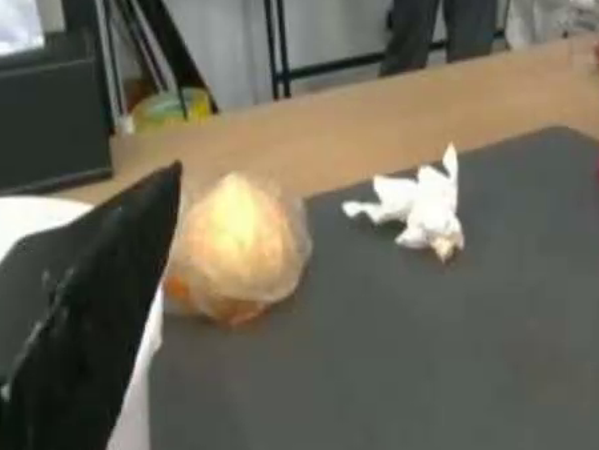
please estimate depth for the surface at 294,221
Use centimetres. ~41.9 centimetres
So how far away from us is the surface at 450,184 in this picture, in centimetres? ~44.9 centimetres
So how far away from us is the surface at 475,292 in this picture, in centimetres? ~40.1 centimetres
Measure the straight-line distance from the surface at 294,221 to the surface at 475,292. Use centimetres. ~12.0 centimetres
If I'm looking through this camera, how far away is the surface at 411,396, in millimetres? ~332 millimetres
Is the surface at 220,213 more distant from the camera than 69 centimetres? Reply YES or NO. NO
